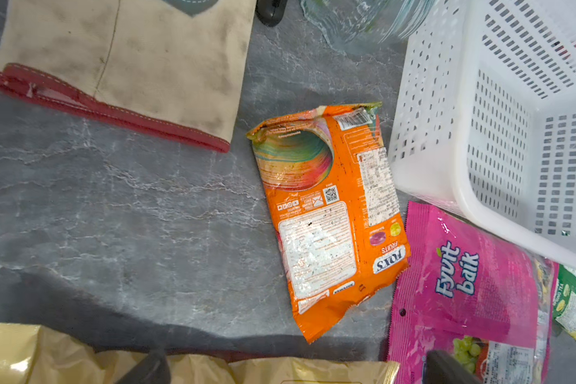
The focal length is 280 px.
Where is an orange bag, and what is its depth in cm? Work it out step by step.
Position in the image: (319, 150)
Edge pixels: (311, 110), (360, 301)
Span in the image = sqrt((360 - 311)**2 + (301 - 110)**2) = 197 px
Physical span ~ 16.1 cm
Distance = focal length * physical span / span in the image = 280 * 16.1 / 197 = 22.9 cm
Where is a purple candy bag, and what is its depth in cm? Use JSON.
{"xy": [473, 290], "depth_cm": 29.9}
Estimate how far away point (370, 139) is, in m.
0.244
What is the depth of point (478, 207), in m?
0.182
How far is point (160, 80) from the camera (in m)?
0.184
